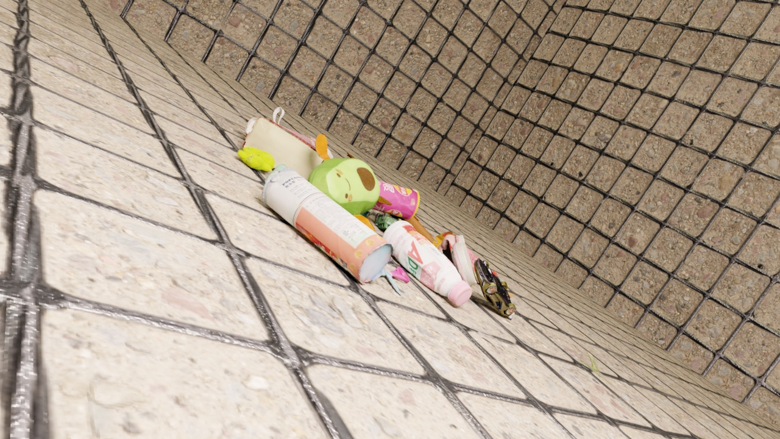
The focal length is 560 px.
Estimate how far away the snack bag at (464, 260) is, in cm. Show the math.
Edges: (435, 237), (482, 294)
Physical size across the view ≈ 17.8 cm
Apparent size = √((482 - 435)² + (294 - 237)²) = 74 px
Distance from the camera = focal length × physical size / apparent size = 560 × 17.8 / 74 = 134.7 cm
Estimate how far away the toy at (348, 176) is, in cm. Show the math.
Edges: (315, 149), (389, 204)
Physical size across the view ≈ 18.2 cm
Apparent size = √((389 - 315)² + (204 - 149)²) = 92 px
Distance from the camera = focal length × physical size / apparent size = 560 × 18.2 / 92 = 110.8 cm
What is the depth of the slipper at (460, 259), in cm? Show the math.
Edges: (443, 238), (477, 283)
Physical size across the view ≈ 11.2 cm
Apparent size = √((477 - 443)² + (283 - 238)²) = 56 px
Distance from the camera = focal length × physical size / apparent size = 560 × 11.2 / 56 = 112.0 cm
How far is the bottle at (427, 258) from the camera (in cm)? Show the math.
Edges: (387, 227), (468, 300)
Physical size across the view ≈ 19.5 cm
Apparent size = √((468 - 387)² + (300 - 227)²) = 109 px
Distance from the camera = focal length × physical size / apparent size = 560 × 19.5 / 109 = 100.2 cm
